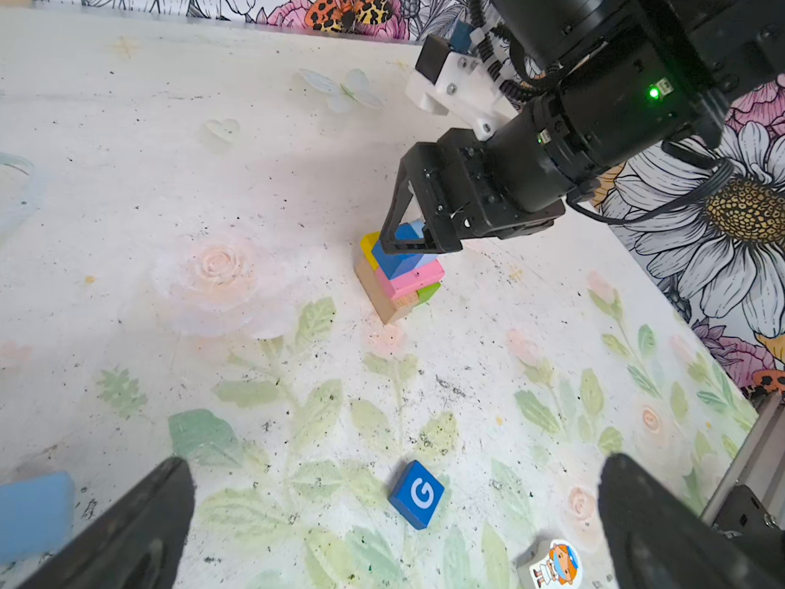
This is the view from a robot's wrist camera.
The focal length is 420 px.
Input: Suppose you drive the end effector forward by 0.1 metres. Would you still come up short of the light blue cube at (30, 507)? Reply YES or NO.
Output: NO
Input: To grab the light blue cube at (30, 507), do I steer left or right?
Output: left
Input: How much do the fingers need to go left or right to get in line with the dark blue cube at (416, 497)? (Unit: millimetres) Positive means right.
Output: +14
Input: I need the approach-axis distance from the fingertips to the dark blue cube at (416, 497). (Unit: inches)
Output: 5.2
